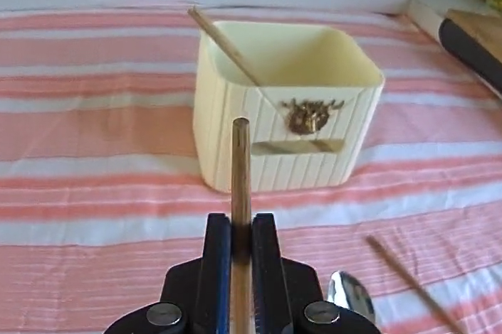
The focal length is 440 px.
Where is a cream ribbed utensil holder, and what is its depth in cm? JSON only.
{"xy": [283, 155], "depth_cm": 40.6}
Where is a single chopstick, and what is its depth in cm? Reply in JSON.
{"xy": [415, 284], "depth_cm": 35.6}
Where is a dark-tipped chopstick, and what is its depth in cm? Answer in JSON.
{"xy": [240, 170], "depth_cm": 13.9}
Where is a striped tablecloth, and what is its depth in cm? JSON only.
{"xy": [40, 213], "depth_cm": 36.4}
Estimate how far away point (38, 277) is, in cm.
31.3
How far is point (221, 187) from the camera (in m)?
0.420
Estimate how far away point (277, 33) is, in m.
0.468
